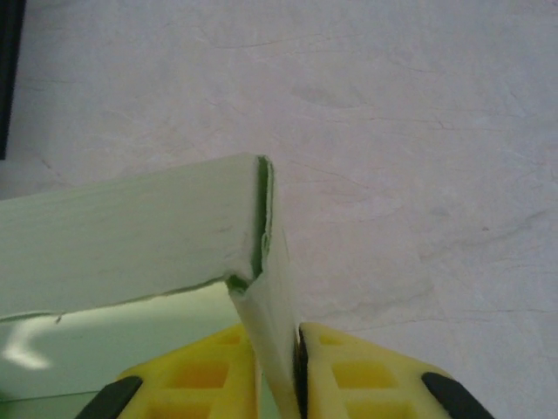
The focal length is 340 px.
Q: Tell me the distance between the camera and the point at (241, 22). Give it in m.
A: 0.236 m
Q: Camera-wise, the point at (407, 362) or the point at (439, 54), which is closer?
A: The point at (407, 362)
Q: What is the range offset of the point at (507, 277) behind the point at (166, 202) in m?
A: 0.166 m
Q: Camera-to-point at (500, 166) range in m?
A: 0.238 m
